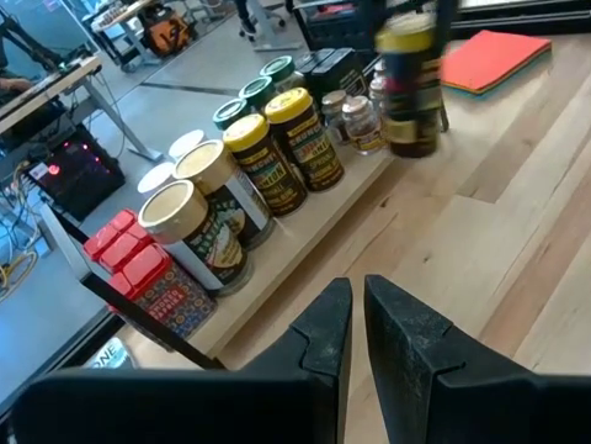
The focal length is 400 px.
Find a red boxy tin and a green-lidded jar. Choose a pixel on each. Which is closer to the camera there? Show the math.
Red boxy tin: at (153, 281), depth ≈ 35.1 cm
Green-lidded jar: at (234, 110), depth ≈ 45.3 cm
Comparison: 35.1 < 45.3
Answer: red boxy tin
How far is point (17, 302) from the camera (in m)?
2.522
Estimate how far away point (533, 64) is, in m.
0.539
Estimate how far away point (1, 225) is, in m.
3.040
